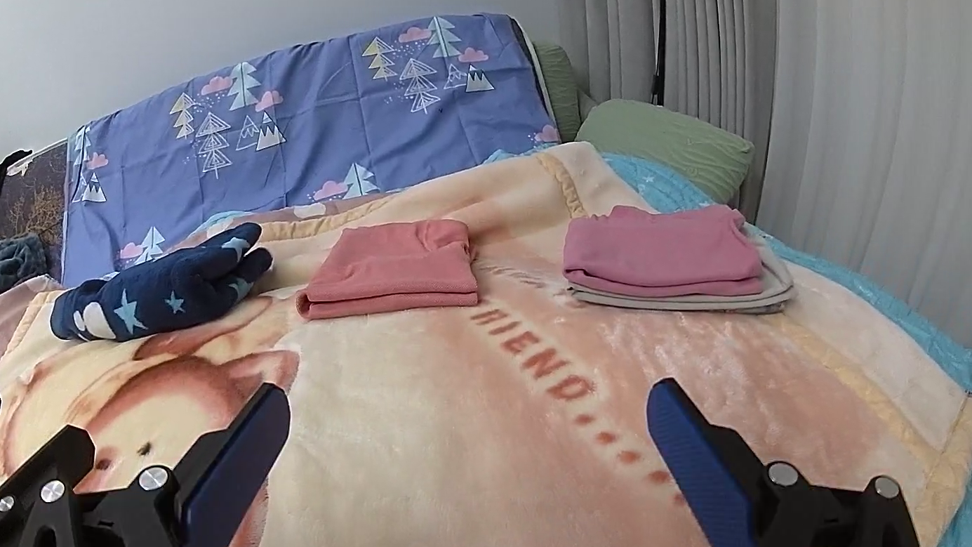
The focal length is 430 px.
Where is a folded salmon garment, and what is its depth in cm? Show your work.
Pixel: (401, 271)
Edges: (313, 274), (471, 261)
Size in the image = √((471 − 313)² + (274 − 261)²) = 159 px
True size ≈ 19.5 cm
Depth = focal length × true size / size in the image = 430 × 19.5 / 159 = 52.7 cm
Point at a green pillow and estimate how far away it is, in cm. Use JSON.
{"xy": [674, 138], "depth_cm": 87.4}
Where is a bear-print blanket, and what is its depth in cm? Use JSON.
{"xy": [477, 423], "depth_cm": 29.0}
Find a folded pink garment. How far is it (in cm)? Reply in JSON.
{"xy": [663, 246], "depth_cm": 40.9}
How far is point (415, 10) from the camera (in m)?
1.260
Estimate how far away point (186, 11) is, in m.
0.987
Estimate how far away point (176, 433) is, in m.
0.299
